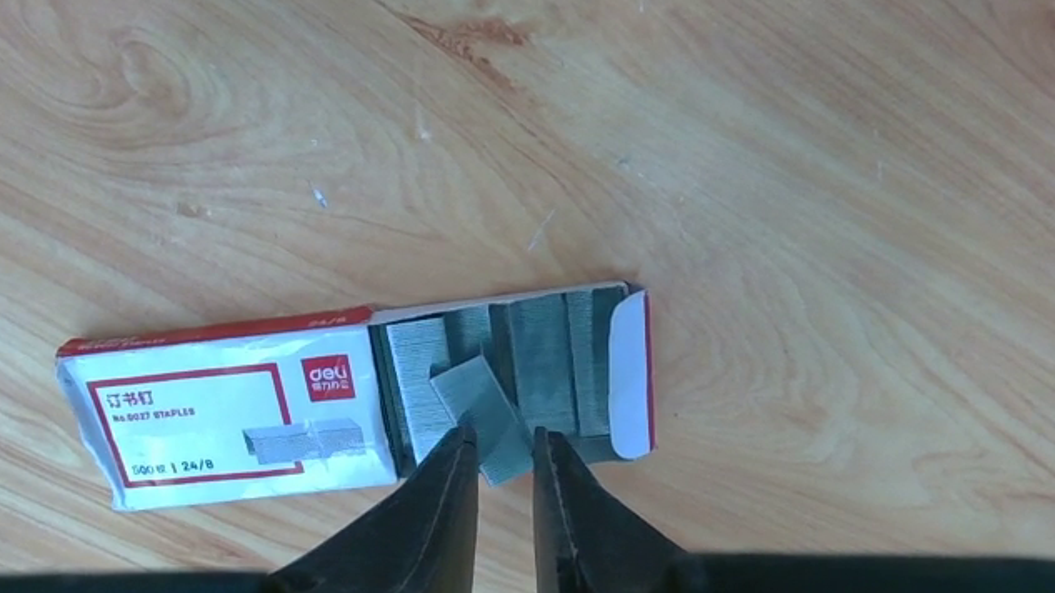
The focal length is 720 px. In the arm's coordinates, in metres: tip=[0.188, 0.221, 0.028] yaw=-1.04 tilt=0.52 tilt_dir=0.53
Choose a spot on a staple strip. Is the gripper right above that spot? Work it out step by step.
Staple strip: pixel (472, 397)
Where the gripper would land: (502, 427)
Offset right in the image ≈ -0.007 m
Offset up in the image ≈ 0.009 m
Image right, in the arm's axes = (cos(yaw), sin(yaw)) = (cos(-1.04), sin(-1.04)) = (0.506, -0.862)
Image up, in the arm's axes = (-sin(yaw), cos(yaw)) = (0.862, 0.506)
Move = offset right · image right + offset up · image up = -0.007 · (0.506, -0.862) + 0.009 · (0.862, 0.506) = (0.004, 0.011) m
Target = tip + move = (0.188, 0.221) + (0.004, 0.011) = (0.192, 0.232) m
Length of the move = √(0.004² + 0.011²) = 0.012 m
Lined up (within 0.02 m)? 0.012 < 0.02, so yes
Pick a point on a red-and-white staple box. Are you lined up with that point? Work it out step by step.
Red-and-white staple box: pixel (357, 397)
Where the gripper would land: (502, 427)
Offset right in the image ≈ -0.031 m
Offset up in the image ≈ 0.008 m
Image right, in the arm's axes = (cos(yaw), sin(yaw)) = (cos(-1.04), sin(-1.04)) = (0.506, -0.862)
Image up, in the arm's axes = (-sin(yaw), cos(yaw)) = (0.862, 0.506)
Move = offset right · image right + offset up · image up = -0.031 · (0.506, -0.862) + 0.008 · (0.862, 0.506) = (-0.009, 0.031) m
Target = tip + move = (0.188, 0.221) + (-0.009, 0.031) = (0.179, 0.252) m
Length of the move = √((-0.009)² + 0.031²) = 0.032 m
Lined up (within 0.02 m)? 0.032 ≥ 0.02, so no
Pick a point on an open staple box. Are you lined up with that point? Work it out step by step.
Open staple box: pixel (222, 425)
Where the gripper would land: (502, 427)
Offset right in the image ≈ -0.061 m
Offset up in the image ≈ 0.002 m
Image right, in the arm's axes = (cos(yaw), sin(yaw)) = (cos(-1.04), sin(-1.04)) = (0.506, -0.862)
Image up, in the arm's axes = (-sin(yaw), cos(yaw)) = (0.862, 0.506)
Move = offset right · image right + offset up · image up = -0.061 · (0.506, -0.862) + 0.002 · (0.862, 0.506) = (-0.029, 0.054) m
Target = tip + move = (0.188, 0.221) + (-0.029, 0.054) = (0.159, 0.275) m
Length of the move = √((-0.029)² + 0.054²) = 0.061 m
Lined up (within 0.02 m)? 0.061 ≥ 0.02, so no
